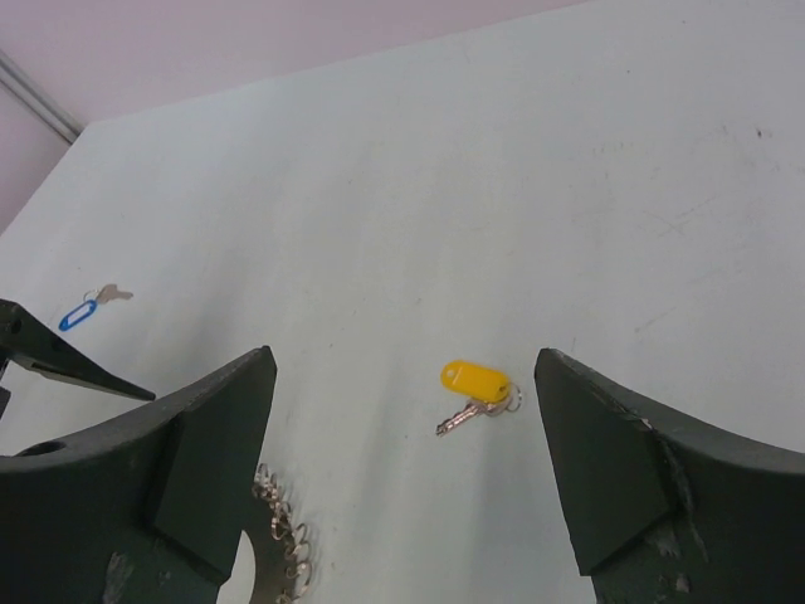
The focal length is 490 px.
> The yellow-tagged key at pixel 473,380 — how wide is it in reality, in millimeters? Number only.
22
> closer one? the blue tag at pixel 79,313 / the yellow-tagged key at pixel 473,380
yellow-tagged key
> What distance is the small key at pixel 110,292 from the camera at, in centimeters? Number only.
52.9
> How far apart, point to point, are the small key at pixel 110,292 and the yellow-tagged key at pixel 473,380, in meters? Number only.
0.426
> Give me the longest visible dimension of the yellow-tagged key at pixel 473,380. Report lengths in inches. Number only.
1.9
